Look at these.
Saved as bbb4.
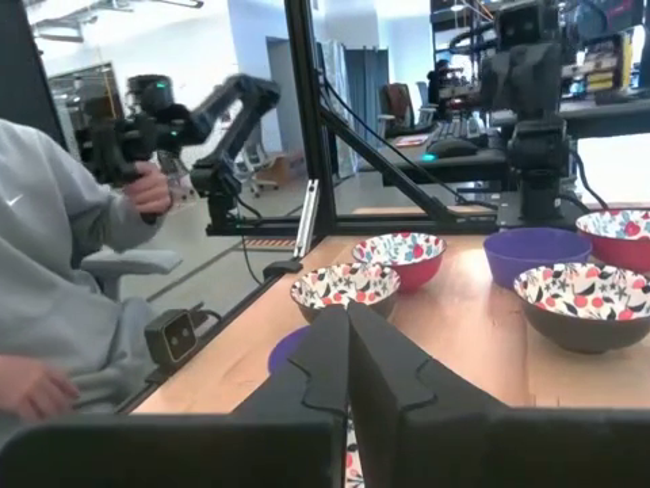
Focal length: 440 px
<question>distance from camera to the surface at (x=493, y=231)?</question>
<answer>Around 0.722 m.</answer>
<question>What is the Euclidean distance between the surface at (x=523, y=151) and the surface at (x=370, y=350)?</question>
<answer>Around 0.664 m.</answer>
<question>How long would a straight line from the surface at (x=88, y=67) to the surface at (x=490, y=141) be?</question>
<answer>Around 4.369 m.</answer>
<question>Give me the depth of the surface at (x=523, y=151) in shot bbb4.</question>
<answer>Around 0.660 m.</answer>
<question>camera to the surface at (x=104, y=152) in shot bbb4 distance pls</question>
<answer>Around 0.525 m.</answer>
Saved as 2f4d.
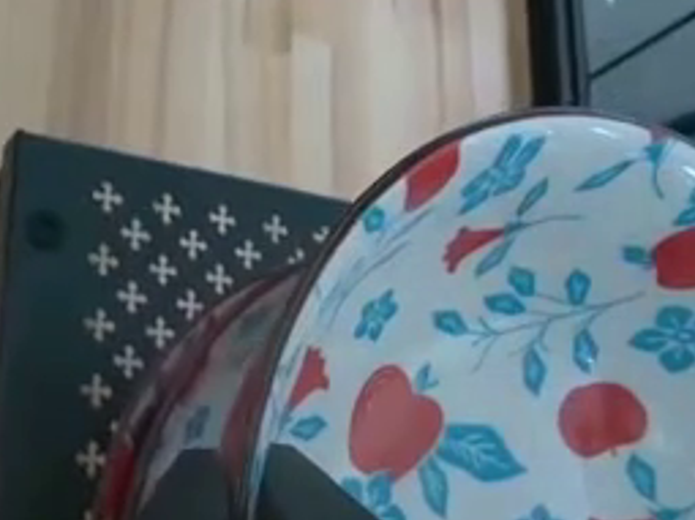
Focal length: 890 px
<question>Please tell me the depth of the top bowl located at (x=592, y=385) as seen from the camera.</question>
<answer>Around 0.164 m.</answer>
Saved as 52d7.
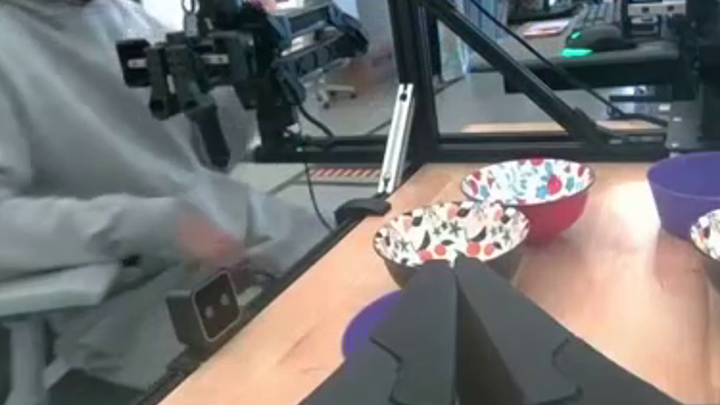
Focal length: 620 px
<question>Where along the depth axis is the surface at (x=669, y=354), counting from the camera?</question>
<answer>Around 0.382 m.</answer>
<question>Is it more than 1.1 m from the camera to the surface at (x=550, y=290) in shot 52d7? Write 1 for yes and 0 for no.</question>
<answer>0</answer>
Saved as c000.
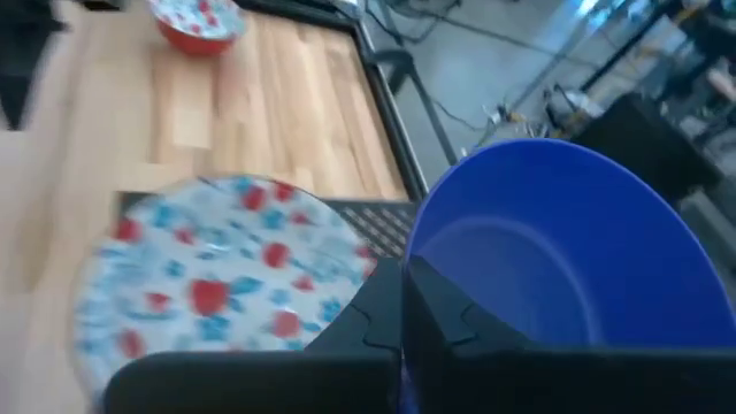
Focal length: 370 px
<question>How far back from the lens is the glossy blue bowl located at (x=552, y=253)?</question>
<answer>Around 0.158 m.</answer>
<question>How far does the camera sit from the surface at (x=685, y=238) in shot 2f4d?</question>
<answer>Around 0.156 m.</answer>
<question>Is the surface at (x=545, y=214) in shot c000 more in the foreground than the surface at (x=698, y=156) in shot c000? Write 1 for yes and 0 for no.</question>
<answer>1</answer>
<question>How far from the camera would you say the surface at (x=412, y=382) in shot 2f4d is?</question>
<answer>Around 0.150 m.</answer>
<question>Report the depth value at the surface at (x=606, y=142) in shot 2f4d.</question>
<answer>Around 0.143 m.</answer>
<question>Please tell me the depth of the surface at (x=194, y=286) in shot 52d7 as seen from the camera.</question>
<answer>Around 0.466 m.</answer>
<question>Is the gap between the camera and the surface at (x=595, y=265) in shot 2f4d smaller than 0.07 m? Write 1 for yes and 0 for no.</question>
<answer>0</answer>
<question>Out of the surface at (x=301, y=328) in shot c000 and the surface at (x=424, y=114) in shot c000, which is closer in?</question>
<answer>The surface at (x=301, y=328) in shot c000.</answer>
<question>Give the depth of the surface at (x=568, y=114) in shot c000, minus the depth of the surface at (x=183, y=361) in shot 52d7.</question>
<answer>2.287 m.</answer>
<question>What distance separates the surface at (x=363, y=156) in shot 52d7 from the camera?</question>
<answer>Around 0.888 m.</answer>
